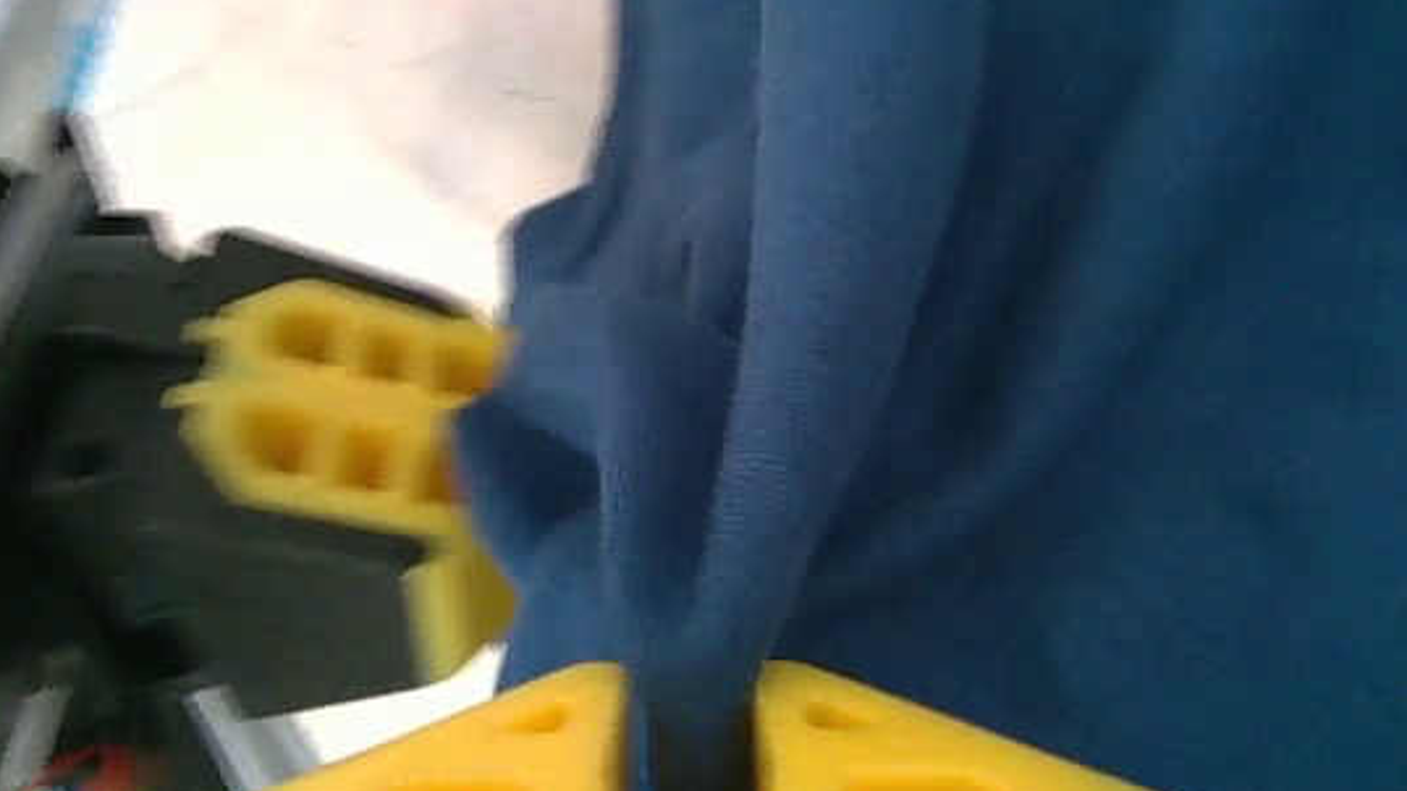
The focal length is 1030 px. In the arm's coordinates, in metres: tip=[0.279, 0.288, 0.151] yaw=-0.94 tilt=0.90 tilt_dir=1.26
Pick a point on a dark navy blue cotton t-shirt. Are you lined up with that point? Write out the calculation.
Dark navy blue cotton t-shirt: at (1015, 312)
Where the gripper would land if lowered vertically: (1108, 634)
Gap right in the image ~ 0.007 m, ignoring height (the point only appears left of the landing spot because of the viewpoint)
Gap up in the image ~ 0.050 m
Image right, in the arm's axes = (cos(yaw), sin(yaw)) = (cos(-0.94), sin(-0.94)) = (0.590, -0.808)
Image up, in the arm's axes = (-sin(yaw), cos(yaw)) = (0.808, 0.590)
Move = gap right * image right + gap up * image up = 0.007 * (0.590, -0.808) + 0.050 * (0.808, 0.590) = (0.045, 0.024) m
New position = tip + move = (0.279, 0.288) + (0.045, 0.024) = (0.324, 0.312) m
Distance to move = sqrt(0.045**2 + 0.024**2) = 0.051 m
Lined up (within 0.02 m)? 0.051 >= 0.02, so no
